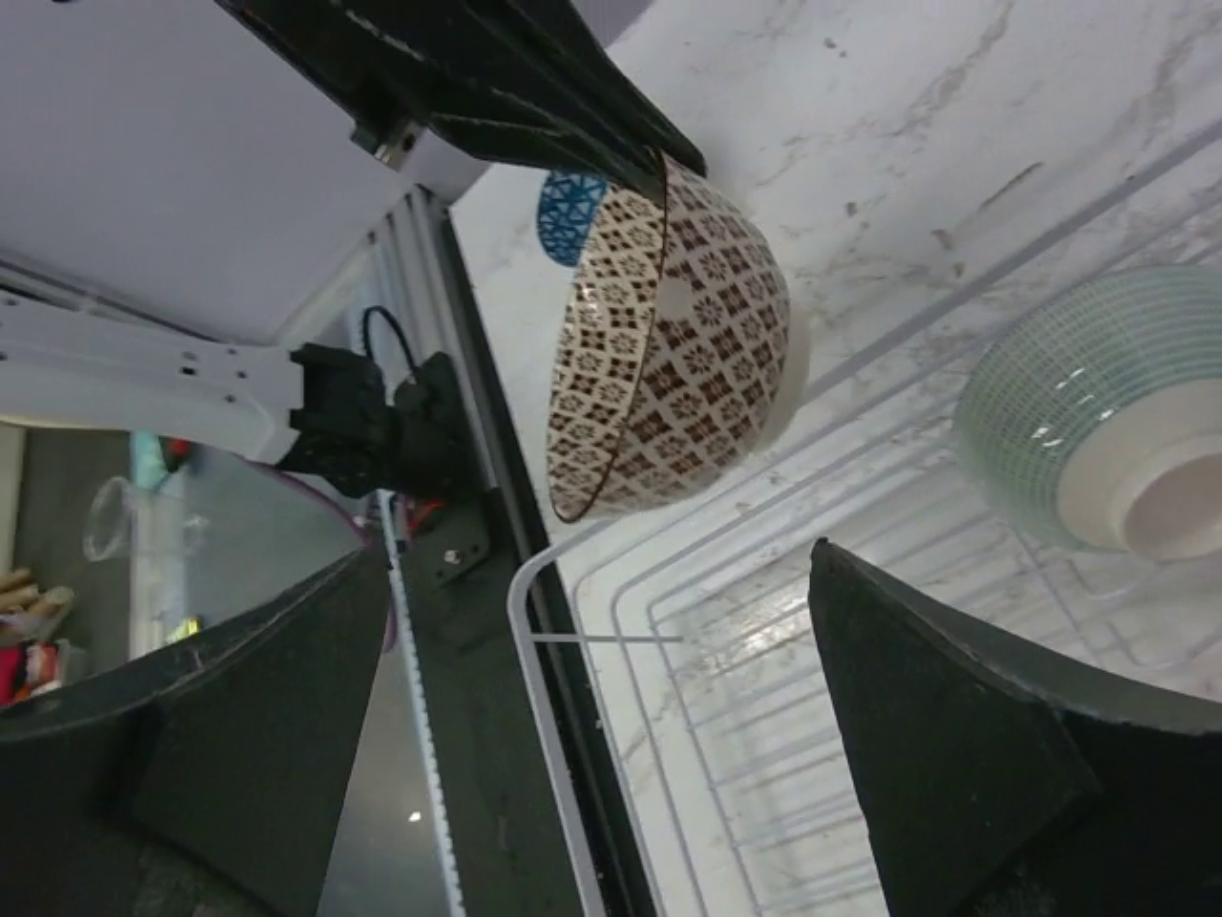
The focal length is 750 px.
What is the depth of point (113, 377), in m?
0.410
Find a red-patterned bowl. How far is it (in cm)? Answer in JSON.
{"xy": [676, 354], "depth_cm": 18.3}
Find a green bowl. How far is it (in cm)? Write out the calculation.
Position in the image: (1131, 335)
Opposite edges: (1005, 516), (1167, 265)
Size in pixels = sqrt((1167 - 1005)^2 + (516 - 265)^2) = 299 px
True size: about 9.6 cm
Distance from the camera = focal length * true size / size in pixels = 750 * 9.6 / 299 = 24.1 cm
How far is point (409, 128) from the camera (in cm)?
23.4
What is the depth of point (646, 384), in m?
0.182
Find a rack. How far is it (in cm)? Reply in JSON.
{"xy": [694, 635], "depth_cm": 43.7}
